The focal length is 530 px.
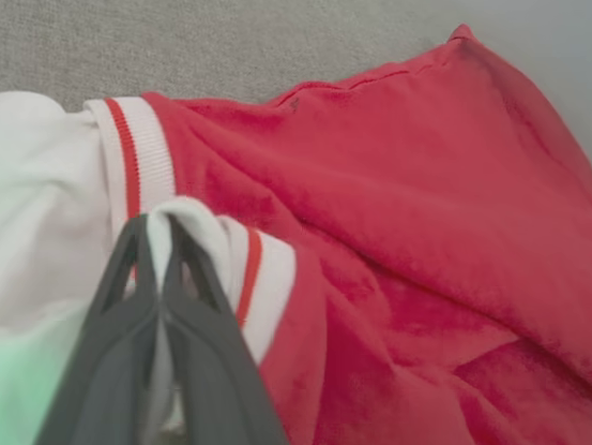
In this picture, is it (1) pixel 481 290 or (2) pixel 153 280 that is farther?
(1) pixel 481 290

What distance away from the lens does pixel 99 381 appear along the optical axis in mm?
65

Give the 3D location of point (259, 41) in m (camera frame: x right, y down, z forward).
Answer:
(-0.014, -0.075, 0.215)

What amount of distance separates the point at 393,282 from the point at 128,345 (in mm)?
141

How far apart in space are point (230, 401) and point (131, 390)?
0.040 feet

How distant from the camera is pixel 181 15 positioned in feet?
0.63

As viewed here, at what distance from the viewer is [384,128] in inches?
9.39

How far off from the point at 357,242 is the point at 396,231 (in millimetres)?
16

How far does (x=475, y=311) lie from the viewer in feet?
0.71

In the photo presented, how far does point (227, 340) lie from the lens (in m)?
0.07

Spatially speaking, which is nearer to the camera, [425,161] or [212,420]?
[212,420]

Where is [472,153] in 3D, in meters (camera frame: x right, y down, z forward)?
(0.082, -0.034, 0.275)

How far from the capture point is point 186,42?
18.6cm

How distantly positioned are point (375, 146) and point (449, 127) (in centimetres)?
6.7

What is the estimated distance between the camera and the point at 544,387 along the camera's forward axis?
0.23 metres

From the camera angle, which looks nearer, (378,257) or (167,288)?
(167,288)

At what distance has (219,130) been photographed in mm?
161

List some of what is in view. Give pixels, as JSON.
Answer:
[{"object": "garment", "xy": [426, 223]}]
